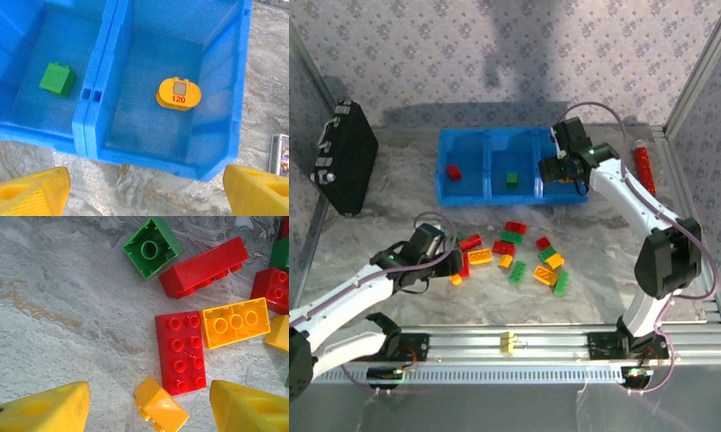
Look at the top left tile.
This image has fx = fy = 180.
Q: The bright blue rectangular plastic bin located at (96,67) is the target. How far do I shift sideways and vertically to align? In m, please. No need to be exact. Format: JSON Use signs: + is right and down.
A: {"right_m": -0.05, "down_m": -0.03}
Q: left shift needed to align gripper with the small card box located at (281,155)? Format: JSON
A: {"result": false}
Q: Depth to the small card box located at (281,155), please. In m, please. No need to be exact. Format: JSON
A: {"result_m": 0.27}
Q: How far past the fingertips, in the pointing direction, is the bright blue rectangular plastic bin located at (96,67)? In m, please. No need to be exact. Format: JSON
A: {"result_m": 0.11}
